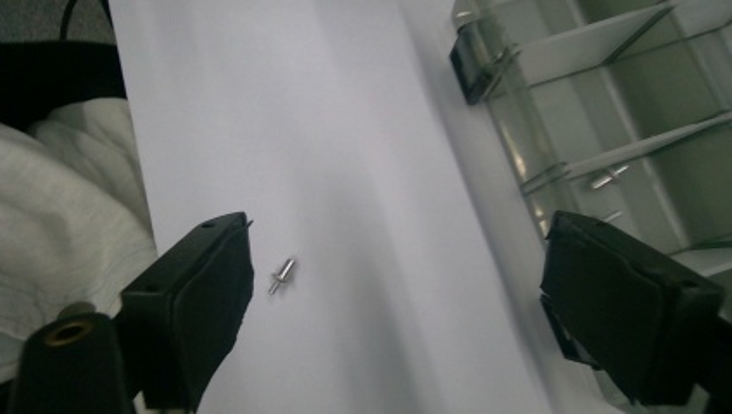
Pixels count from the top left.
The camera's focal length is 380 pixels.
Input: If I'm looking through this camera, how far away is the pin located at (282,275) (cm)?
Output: It's 16.5 centimetres away.
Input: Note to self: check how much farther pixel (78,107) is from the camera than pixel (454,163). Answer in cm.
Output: 11.5 centimetres farther.
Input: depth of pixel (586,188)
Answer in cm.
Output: Its depth is about 17.3 centimetres.
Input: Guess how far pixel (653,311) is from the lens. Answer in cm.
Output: I'd estimate 6.1 centimetres.
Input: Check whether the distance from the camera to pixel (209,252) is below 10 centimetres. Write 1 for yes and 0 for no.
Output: 1
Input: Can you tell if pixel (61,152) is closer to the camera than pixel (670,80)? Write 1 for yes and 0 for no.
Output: 0
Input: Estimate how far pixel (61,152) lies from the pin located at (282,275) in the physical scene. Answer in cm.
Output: Around 23.3 centimetres, point to point.
